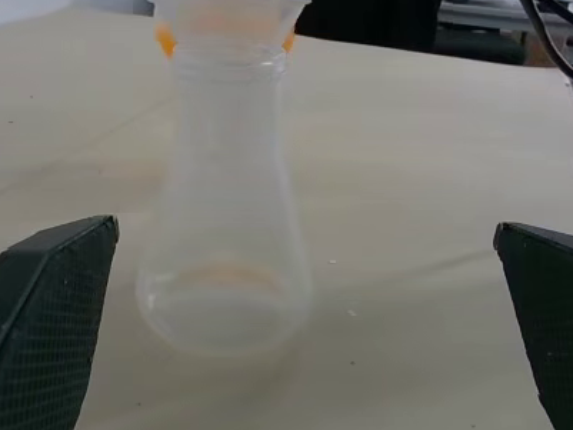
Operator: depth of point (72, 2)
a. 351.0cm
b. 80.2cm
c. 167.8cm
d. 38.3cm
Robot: b.
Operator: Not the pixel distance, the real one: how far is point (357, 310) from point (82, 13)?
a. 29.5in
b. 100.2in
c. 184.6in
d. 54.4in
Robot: a.
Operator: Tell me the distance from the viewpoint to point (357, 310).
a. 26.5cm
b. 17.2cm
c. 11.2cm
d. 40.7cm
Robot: a.
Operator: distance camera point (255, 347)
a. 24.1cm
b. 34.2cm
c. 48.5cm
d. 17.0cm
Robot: a.
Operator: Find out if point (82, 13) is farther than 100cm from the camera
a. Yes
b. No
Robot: b.
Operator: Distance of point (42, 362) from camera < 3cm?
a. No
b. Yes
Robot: a.
